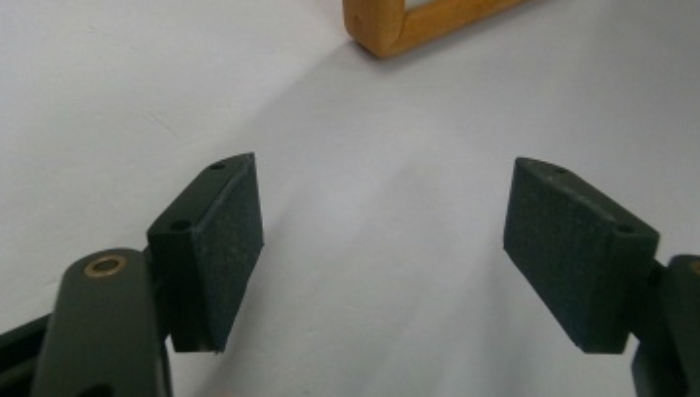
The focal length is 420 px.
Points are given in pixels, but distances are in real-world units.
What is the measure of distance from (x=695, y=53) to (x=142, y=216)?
0.763ft

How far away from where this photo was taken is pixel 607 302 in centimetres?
7.2

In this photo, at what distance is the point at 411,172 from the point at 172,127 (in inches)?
3.04

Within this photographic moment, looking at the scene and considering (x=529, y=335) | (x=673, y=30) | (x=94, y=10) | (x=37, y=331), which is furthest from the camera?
(x=673, y=30)

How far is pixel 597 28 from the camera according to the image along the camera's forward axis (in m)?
0.182

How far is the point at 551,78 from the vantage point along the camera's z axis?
16.5cm

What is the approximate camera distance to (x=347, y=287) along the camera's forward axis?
11.8 cm

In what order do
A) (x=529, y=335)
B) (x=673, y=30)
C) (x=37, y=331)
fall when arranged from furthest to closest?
(x=673, y=30) → (x=529, y=335) → (x=37, y=331)

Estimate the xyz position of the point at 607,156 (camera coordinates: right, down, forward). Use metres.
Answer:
(0.094, -0.015, 0.151)

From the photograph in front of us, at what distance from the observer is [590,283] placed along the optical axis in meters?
0.073

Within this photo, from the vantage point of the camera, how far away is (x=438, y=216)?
0.132 meters

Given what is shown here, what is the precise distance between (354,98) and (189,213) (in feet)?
0.286

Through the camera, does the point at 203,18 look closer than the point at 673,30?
Yes

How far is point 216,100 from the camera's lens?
14.0cm

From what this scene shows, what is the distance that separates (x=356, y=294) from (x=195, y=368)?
0.045 meters

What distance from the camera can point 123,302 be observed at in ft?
0.204

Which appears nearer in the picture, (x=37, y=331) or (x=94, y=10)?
(x=37, y=331)

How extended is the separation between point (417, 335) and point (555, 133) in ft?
0.301

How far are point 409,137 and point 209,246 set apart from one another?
8.8 cm

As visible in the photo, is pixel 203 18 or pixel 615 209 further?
pixel 203 18

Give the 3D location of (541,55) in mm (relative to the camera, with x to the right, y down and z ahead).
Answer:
(78, -58, 170)

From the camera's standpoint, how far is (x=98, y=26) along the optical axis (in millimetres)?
147

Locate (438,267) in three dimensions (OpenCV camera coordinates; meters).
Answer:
(0.026, 0.020, 0.124)
